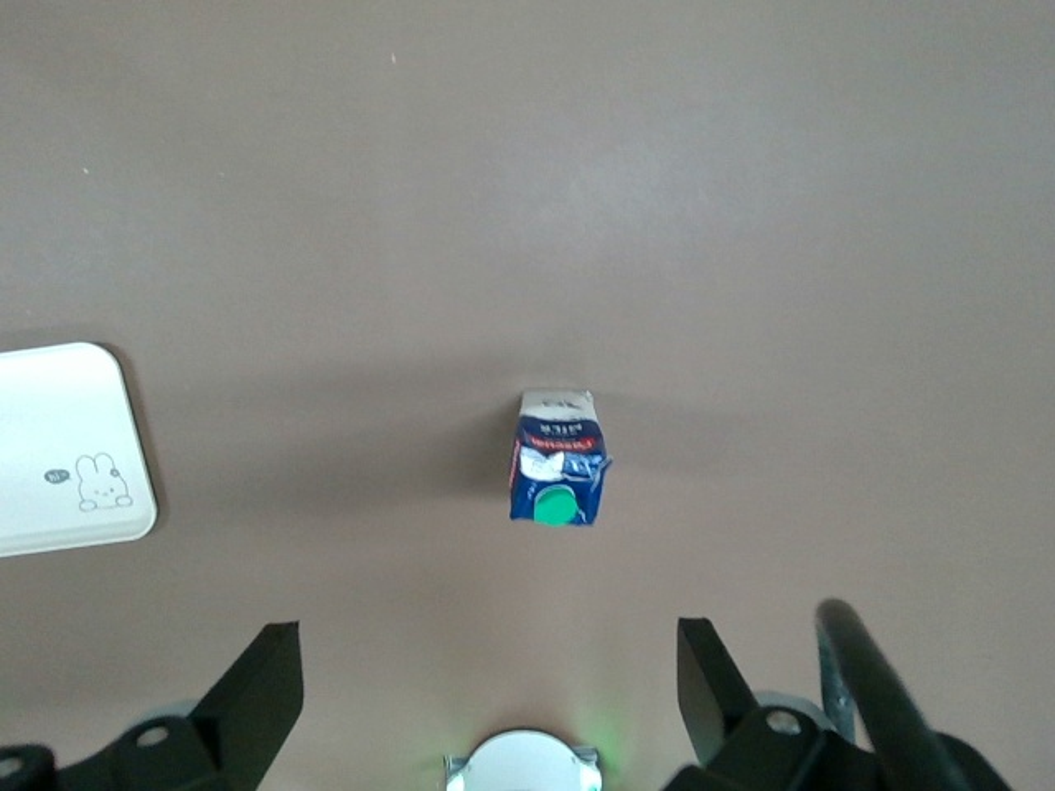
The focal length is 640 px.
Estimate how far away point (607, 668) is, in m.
0.749
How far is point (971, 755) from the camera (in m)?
0.096
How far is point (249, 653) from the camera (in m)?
0.143
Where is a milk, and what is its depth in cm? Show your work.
Pixel: (557, 458)
Opposite edges: (513, 454), (610, 462)
Apparent span = √((610 − 513)² + (462 − 454)²) = 97 px
Real span ≈ 7.6 cm
Distance from the camera = focal length × real span ÷ apparent span = 640 × 7.6 ÷ 97 = 50.1 cm
